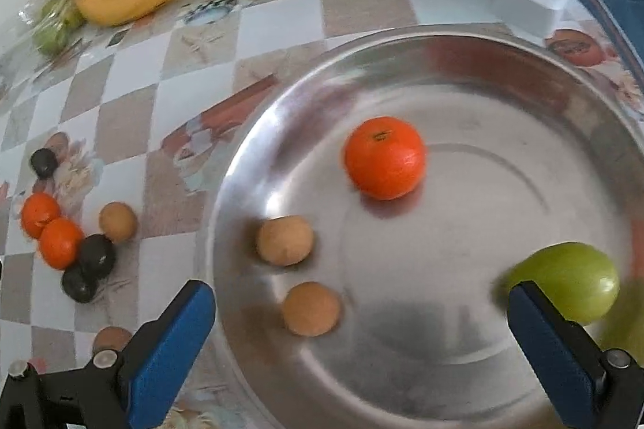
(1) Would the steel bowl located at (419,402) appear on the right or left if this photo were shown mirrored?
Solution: Left
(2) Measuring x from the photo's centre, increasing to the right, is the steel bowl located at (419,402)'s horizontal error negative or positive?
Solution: Positive
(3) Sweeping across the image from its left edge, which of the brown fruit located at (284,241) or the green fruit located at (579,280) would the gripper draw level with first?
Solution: The brown fruit
